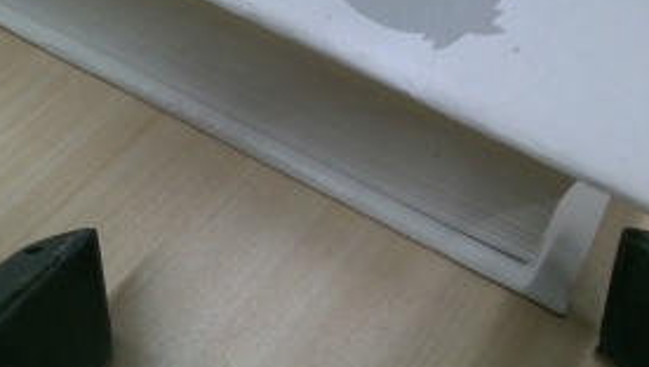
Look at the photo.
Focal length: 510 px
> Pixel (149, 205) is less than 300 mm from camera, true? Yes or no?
Yes
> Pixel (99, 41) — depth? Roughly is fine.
12 cm
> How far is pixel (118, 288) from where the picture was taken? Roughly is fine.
10 cm
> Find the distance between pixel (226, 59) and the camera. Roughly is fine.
10 cm
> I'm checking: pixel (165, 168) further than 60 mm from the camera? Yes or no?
Yes
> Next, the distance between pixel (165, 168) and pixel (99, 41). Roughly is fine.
4 cm
